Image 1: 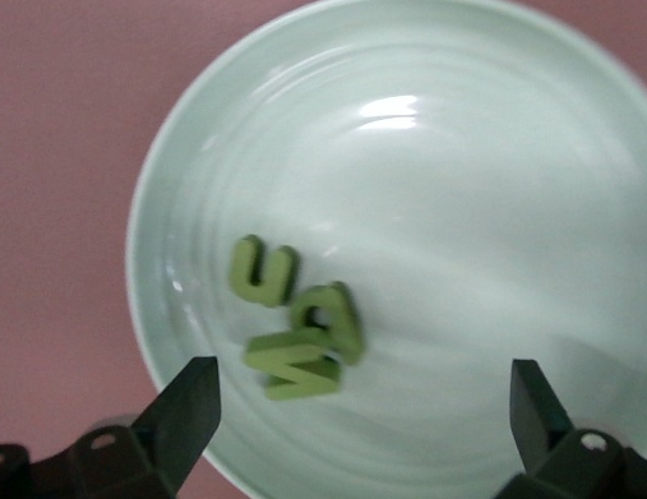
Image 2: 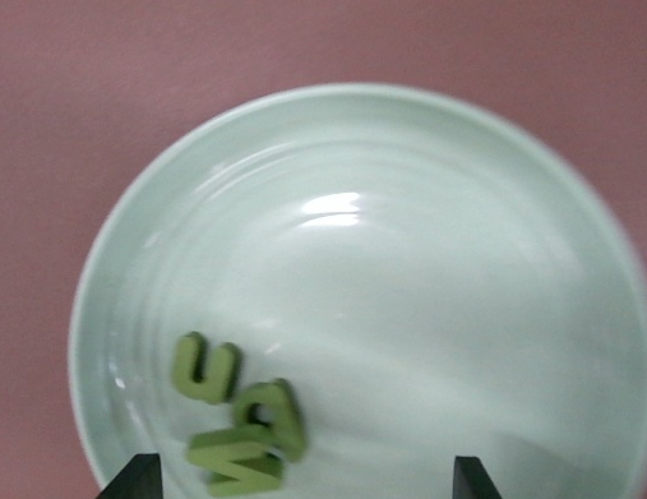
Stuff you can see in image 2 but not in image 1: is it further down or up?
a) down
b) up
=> b
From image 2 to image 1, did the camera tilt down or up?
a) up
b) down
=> b
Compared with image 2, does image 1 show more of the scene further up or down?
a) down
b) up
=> a
